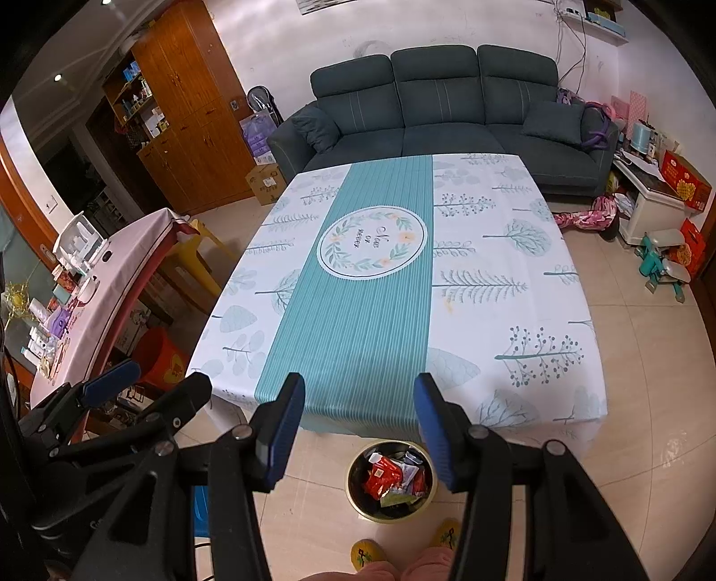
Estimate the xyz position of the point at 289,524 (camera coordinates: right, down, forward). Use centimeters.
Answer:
(-25.8, 80.0, 75.3)

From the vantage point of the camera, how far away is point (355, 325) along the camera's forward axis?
389 mm

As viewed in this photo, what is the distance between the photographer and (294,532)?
2.391 feet

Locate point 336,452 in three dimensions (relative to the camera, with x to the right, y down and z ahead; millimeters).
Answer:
(-83, 523, 892)

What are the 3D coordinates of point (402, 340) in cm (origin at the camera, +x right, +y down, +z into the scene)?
(5.7, 4.3, 35.5)

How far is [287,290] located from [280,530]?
0.920m

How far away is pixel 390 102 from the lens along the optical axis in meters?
1.474

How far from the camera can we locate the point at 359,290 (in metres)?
0.424

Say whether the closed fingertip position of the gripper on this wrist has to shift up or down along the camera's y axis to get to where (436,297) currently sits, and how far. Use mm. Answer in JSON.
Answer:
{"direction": "up", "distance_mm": 52}

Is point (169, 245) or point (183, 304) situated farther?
point (183, 304)

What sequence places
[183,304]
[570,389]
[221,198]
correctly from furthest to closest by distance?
[221,198]
[183,304]
[570,389]

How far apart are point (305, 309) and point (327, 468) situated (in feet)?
2.365

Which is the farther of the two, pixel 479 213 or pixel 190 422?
pixel 190 422

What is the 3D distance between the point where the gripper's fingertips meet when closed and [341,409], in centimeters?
21.2

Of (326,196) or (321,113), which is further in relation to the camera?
(321,113)

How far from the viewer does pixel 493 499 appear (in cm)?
5.2

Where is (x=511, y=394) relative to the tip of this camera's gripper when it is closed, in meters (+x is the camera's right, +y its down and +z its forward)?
(0.177, 0.065, 0.144)

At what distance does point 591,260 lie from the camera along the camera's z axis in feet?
3.344

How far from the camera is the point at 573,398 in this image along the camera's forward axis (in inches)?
9.50

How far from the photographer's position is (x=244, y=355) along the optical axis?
0.407 m

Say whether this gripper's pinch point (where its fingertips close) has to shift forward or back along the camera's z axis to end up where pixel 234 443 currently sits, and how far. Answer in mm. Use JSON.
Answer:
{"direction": "back", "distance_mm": 58}

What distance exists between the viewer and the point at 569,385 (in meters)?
0.252

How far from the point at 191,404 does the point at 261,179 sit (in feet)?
7.280

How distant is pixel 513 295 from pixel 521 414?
171mm

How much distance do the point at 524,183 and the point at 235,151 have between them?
228.9 centimetres

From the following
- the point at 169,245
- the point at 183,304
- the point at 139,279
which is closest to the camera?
the point at 139,279

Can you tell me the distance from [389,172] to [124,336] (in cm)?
167.5
